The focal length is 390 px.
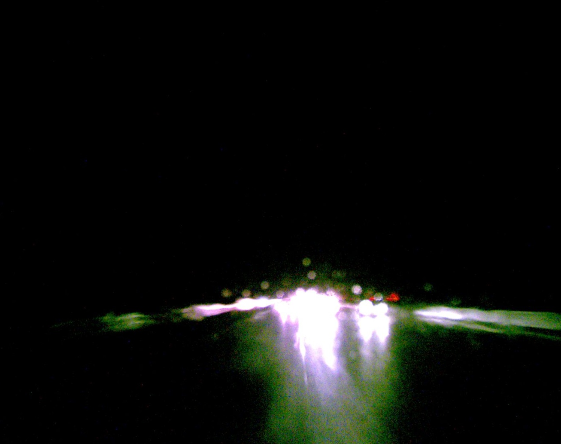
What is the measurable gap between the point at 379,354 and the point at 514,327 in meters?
8.82

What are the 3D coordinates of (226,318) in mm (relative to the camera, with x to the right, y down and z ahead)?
(-4506, 7824, 31503)

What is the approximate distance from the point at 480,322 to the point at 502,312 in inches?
69.0

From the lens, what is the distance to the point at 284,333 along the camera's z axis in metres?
17.8

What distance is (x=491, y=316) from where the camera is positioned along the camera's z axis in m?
17.8

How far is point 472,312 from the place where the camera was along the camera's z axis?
785 inches

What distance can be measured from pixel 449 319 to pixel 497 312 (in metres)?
5.48

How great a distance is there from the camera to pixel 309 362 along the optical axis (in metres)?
9.55

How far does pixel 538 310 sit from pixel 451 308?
8.16m

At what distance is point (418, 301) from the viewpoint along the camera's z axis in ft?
99.8

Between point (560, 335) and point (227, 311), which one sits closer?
point (560, 335)

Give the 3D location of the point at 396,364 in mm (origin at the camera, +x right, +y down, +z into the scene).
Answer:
(2821, 3376, 8951)

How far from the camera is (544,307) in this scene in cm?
1469

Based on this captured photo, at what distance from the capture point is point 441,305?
25.0 metres

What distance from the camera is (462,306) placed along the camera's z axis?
861 inches

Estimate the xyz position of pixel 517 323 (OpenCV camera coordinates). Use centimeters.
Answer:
(991, 414, 1563)

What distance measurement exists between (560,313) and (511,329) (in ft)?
8.12

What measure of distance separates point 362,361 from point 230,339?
7737 millimetres

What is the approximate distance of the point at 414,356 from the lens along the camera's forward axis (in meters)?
10.0
